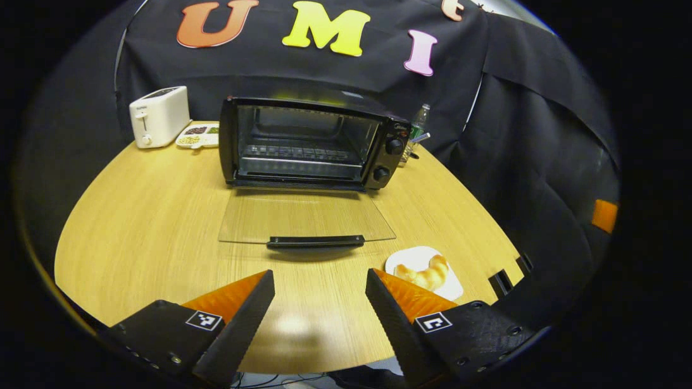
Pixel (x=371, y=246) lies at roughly 329mm from the camera.
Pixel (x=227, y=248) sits 246mm from the camera.
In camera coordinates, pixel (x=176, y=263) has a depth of 190mm.
